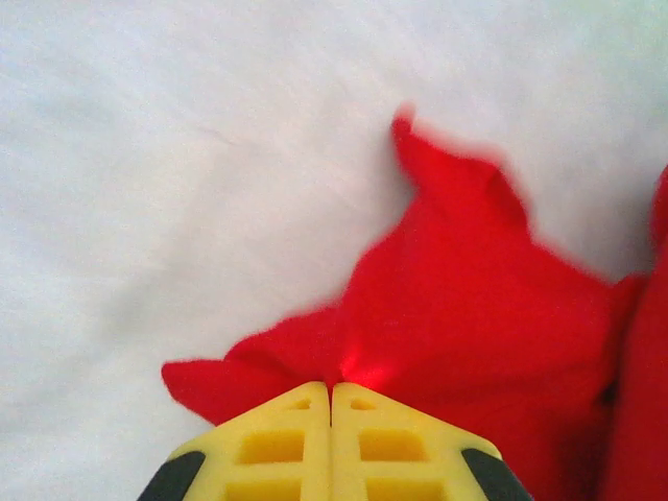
Q: What is the true 3D distance from the spot at pixel (54, 435) to the spot at pixel (496, 314)? Answer in a sentence.
A: A straight line from the spot at pixel (54, 435) to the spot at pixel (496, 314) would be 16.9 cm long.
Q: What is the true 3D distance from the spot at pixel (387, 193) to the spot at pixel (280, 238)? Answer in a sentence.
A: A straight line from the spot at pixel (387, 193) to the spot at pixel (280, 238) would be 5.6 cm long.
Q: What is the true 3D distance from the spot at pixel (598, 188) to the spot at pixel (339, 87)? Answer in a sentence.
A: A straight line from the spot at pixel (598, 188) to the spot at pixel (339, 87) would be 14.6 cm long.
Q: Looking at this photo, would you say the spot at pixel (398, 276) is nearer to the camera than the spot at pixel (339, 87)? (yes/no)
A: yes
Q: Depth of the spot at pixel (598, 188) from the viewer? Answer in a sentence.
A: The image puts the spot at pixel (598, 188) at a depth of 21.3 cm.
Q: What's the camera's distance to the spot at pixel (280, 238)? Answer in a sentence.
A: Looking through the camera, the spot at pixel (280, 238) is about 18.0 cm away.
Q: So which is further, the spot at pixel (496, 314) or the spot at pixel (387, 193)? Answer in a sentence.
A: Between the spot at pixel (496, 314) and the spot at pixel (387, 193), the object deeper in the scene is the spot at pixel (387, 193).
